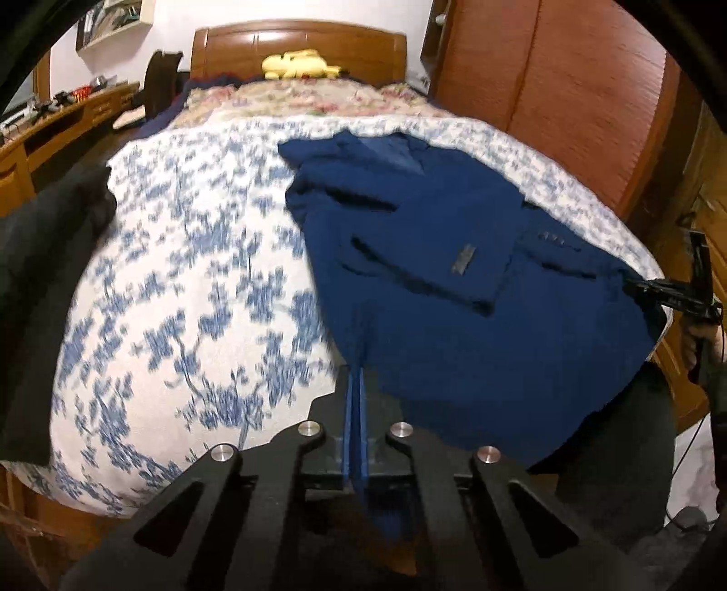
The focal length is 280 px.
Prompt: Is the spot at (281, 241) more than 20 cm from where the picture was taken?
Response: yes

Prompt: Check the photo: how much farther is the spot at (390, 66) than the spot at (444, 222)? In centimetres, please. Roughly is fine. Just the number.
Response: 109

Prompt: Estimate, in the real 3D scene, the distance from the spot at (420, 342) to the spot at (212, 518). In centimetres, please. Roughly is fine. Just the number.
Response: 15

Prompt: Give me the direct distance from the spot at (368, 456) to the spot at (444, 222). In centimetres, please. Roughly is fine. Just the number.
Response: 27

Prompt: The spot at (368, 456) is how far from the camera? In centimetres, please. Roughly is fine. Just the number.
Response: 7

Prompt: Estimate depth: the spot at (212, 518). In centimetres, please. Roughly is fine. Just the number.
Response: 4

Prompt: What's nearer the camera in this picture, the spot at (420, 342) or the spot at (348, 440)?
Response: spot at (348, 440)

